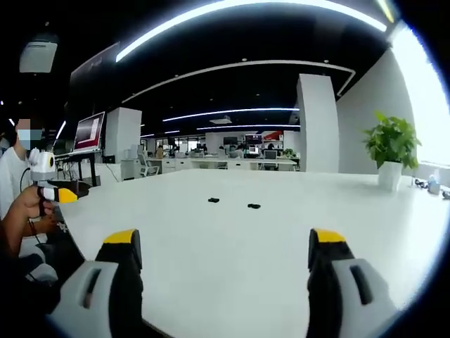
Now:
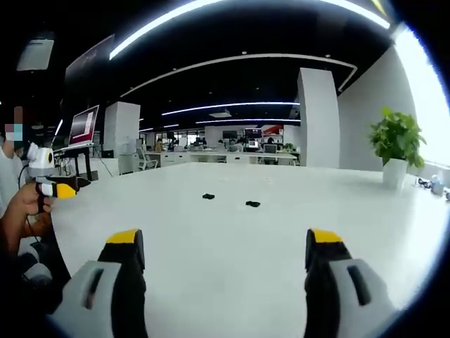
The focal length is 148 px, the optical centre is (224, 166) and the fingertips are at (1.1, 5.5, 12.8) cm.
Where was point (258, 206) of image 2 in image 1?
[258, 208]
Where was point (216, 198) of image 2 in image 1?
[219, 202]
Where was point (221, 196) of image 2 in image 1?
[223, 199]
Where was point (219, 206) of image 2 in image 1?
[221, 209]
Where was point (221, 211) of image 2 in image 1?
[222, 214]
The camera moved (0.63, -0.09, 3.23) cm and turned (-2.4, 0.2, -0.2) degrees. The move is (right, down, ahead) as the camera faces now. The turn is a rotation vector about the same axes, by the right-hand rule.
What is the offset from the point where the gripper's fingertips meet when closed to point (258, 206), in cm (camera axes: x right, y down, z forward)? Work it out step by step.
Same point in image 1: (258, 208)
Lens distortion: small
With the camera's turn undone = (258, 208) rotated by (2.4, -0.2, 0.2) degrees = (257, 201)
Disparity in y = 201 - 206 = -5 px, too small to triangulate
Depth by eye ≈ 31.8 cm
Right of the camera ≈ 7.7 cm
Down from the camera ≈ 9.0 cm
From the fingertips = (right, down, depth) - fingertips = (7.7, 9.0, 31.8) - (1.1, 5.5, 12.8) = (6.6, 3.5, 19.0) cm
Between the fingers? no
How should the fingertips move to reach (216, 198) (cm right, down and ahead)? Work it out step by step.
Same point in image 1: (219, 202)
Lens distortion: small
With the camera's turn undone = (219, 202) rotated by (2.4, -0.2, 0.2) degrees = (218, 195)
Disparity in y = 195 - 198 = -3 px, too small to triangulate
Depth by eye ≈ 37.6 cm
Right of the camera ≈ -1.9 cm
Down from the camera ≈ 8.3 cm
From the fingertips = (right, down, depth) - fingertips = (-1.9, 8.3, 37.6) - (1.1, 5.5, 12.8) = (-3.0, 2.8, 24.8) cm
Between the fingers? no
